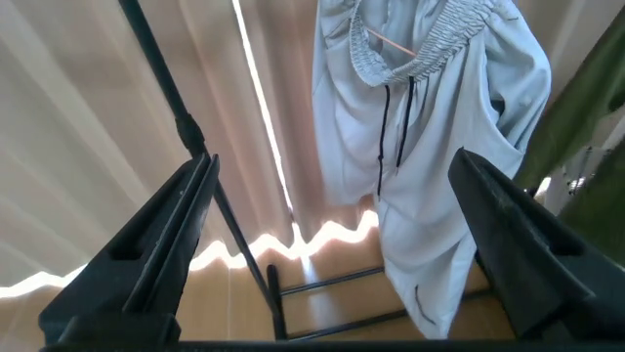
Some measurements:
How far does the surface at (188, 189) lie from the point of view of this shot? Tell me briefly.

The surface at (188, 189) appears at a camera distance of 4.7 inches.

